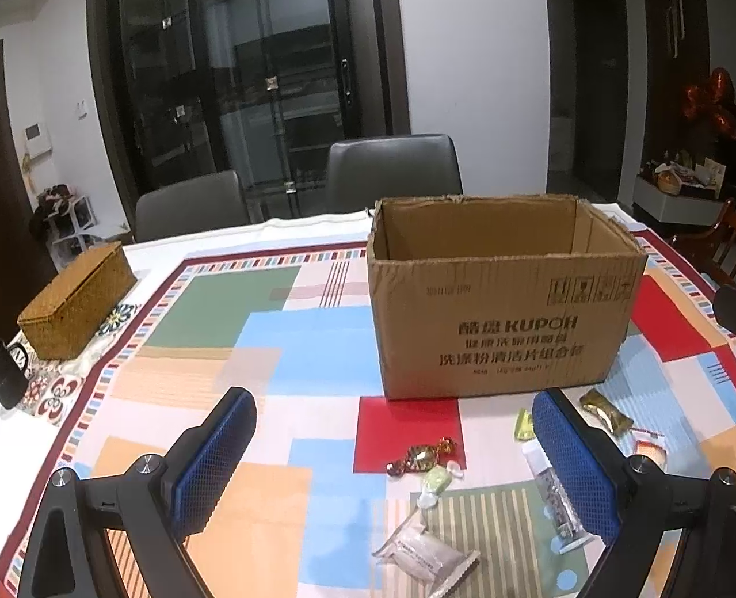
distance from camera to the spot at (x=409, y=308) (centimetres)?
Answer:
About 26.7 cm.
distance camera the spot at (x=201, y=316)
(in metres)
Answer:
About 0.503 m.
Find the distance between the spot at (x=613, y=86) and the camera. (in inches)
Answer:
About 77.5 in.
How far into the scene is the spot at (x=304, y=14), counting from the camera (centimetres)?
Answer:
About 112.2 cm.
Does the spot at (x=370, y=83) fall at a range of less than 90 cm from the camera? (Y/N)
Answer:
N.
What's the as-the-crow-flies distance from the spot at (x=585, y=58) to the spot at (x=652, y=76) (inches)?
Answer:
About 43.8 in.
